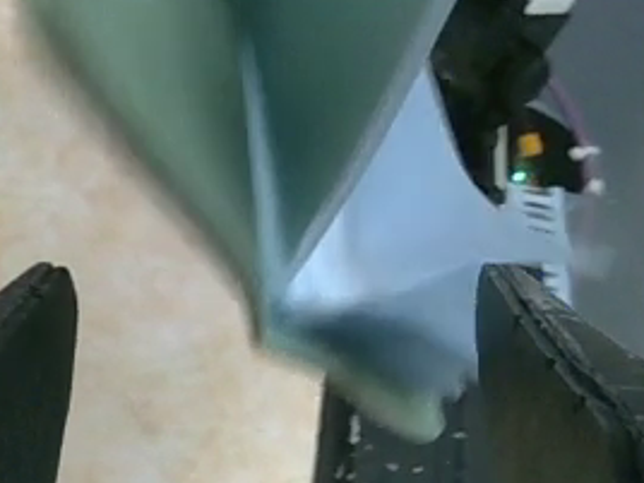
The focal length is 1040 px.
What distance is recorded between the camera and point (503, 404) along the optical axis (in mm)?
133

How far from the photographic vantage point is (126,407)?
55.3cm

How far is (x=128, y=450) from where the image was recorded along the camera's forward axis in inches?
21.30

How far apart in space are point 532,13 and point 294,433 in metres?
0.264

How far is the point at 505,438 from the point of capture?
0.131 m

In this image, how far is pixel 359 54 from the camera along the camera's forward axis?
10.2 centimetres

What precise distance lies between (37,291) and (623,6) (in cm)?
78.4

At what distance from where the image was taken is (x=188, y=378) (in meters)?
0.571

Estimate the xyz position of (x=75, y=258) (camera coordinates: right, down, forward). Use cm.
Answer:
(-14.3, 0.9, 59.6)

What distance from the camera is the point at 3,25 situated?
68.6 centimetres

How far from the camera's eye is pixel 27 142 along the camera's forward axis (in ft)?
2.082

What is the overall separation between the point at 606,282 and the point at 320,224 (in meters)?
0.586

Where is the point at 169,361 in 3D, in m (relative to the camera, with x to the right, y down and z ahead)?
(-0.084, 0.065, 0.574)

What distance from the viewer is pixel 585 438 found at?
0.098 m

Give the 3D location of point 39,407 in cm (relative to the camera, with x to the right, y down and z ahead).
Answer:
(-3.4, 2.0, 12.6)
